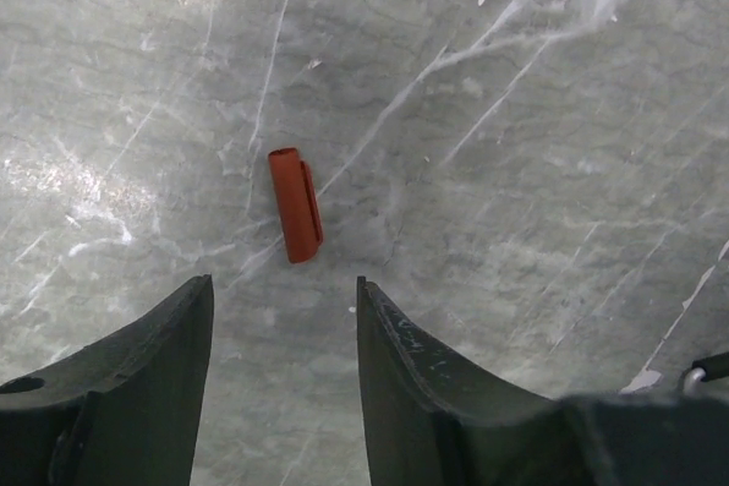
Where in the image do you see a red marker cap, and how far from the camera (in inches)?
Answer:
(294,205), 8 inches
